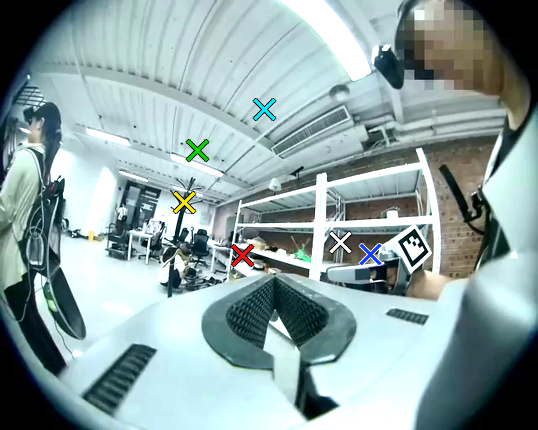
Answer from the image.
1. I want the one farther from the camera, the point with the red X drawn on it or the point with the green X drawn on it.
point with the red X drawn on it
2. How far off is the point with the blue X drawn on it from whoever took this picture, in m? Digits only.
1.29
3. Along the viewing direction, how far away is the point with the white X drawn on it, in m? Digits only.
1.55
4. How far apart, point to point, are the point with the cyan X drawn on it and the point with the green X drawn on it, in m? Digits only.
1.88
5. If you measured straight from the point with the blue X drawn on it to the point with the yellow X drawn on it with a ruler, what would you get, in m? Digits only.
2.23
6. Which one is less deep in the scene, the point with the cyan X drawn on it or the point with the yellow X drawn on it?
point with the yellow X drawn on it
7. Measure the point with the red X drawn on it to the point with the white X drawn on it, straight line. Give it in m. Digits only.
2.76
